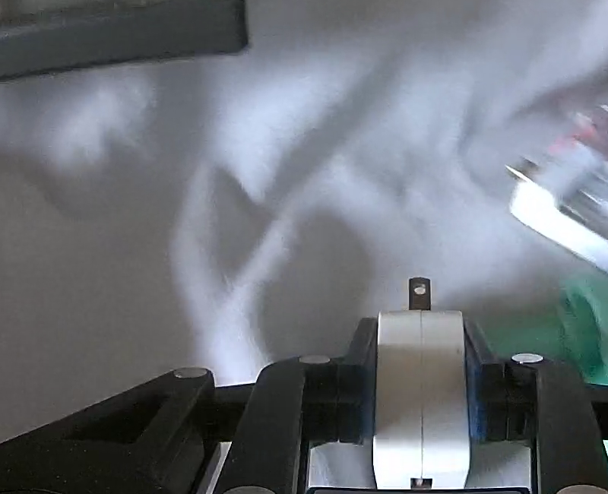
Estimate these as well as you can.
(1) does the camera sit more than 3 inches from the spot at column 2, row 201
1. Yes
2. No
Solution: 1.
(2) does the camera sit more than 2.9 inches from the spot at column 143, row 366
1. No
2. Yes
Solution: 2.
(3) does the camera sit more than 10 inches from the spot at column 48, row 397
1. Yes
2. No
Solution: 2.
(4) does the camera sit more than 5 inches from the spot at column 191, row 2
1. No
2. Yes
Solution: 2.
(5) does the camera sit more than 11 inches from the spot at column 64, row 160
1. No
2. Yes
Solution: 1.
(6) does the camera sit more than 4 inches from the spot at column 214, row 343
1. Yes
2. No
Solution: 1.
